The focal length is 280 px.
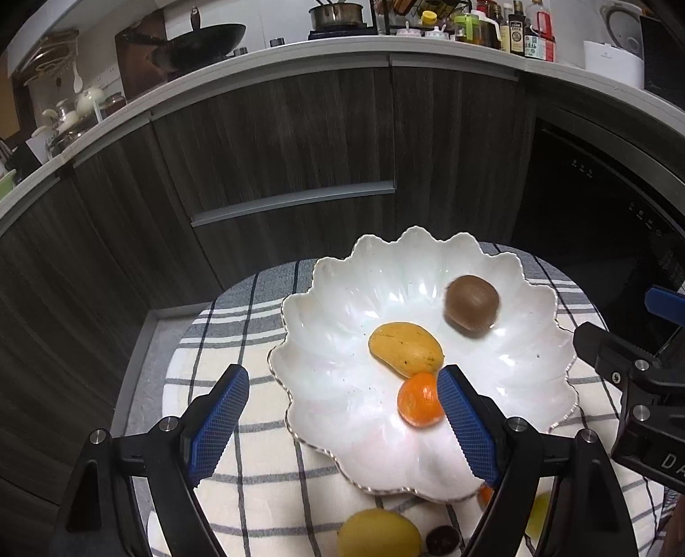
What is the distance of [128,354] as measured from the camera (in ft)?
2.577

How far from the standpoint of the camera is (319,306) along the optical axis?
0.958 ft

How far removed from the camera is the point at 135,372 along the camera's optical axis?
80.8cm

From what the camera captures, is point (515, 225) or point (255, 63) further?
point (515, 225)

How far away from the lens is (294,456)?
21.6 cm

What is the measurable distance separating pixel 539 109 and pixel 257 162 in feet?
2.518

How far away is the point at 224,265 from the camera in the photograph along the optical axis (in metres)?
0.856

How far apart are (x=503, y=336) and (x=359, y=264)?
186mm

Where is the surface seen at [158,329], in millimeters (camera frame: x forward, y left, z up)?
(996, 793, -211)

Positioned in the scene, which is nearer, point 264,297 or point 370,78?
point 264,297

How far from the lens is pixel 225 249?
32.15 inches

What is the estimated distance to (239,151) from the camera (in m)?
0.626

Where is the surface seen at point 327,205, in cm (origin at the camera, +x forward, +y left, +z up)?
(75.7, 4.1, 20.2)

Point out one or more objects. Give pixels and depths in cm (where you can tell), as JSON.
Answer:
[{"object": "yellow fruit", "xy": [379, 546]}, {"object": "tangerine", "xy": [420, 399], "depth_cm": 21.0}, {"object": "yellow mango", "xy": [406, 343], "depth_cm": 24.8}, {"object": "dark date", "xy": [442, 540]}, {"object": "checked cloth", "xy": [265, 498], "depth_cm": 18.5}, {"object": "white scalloped bowl", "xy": [328, 394], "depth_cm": 24.6}]

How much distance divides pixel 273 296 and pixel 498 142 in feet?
2.415

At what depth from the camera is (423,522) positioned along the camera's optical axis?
15.8 centimetres

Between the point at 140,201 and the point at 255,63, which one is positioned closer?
the point at 255,63

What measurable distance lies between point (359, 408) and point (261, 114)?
0.650 metres
